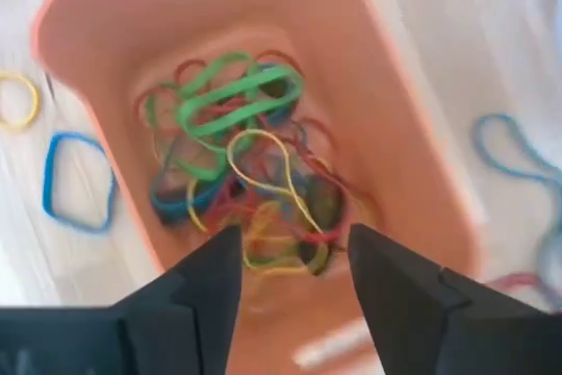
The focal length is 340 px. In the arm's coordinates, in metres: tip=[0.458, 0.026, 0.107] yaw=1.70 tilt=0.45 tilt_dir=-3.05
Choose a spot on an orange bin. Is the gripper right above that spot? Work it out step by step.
Orange bin: pixel (110, 45)
Spot straight below the gripper: (270, 231)
Error right in the picture: about -0.088 m
Error up in the picture: about 0.100 m
Picture right, in the arm's axes = (cos(yaw), sin(yaw)) = (cos(1.70), sin(1.70)) = (-0.129, 0.992)
Picture up, in the arm's axes = (-sin(yaw), cos(yaw)) = (-0.992, -0.129)
Move = error right * picture right + error up * picture up = -0.088 * (-0.129, 0.992) + 0.100 * (-0.992, -0.129) = (-0.088, -0.100) m
New position = tip + move = (0.458, 0.026) + (-0.088, -0.100) = (0.370, -0.074) m
Distance to move = sqrt((-0.088)^2 + (-0.100)^2) = 0.133 m
Lined up (within 0.02 m)? 0.133 >= 0.02, so no
